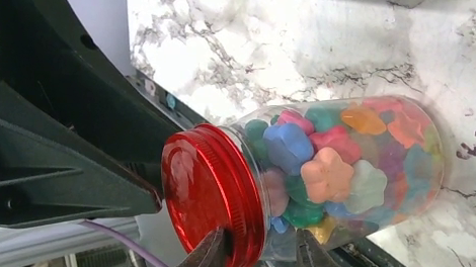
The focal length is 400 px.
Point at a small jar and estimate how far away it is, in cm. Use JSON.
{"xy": [341, 169], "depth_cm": 16.5}
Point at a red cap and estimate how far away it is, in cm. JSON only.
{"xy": [209, 181], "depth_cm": 14.6}
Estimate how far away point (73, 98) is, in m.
0.20
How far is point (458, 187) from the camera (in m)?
0.21
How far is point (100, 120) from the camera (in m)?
0.21
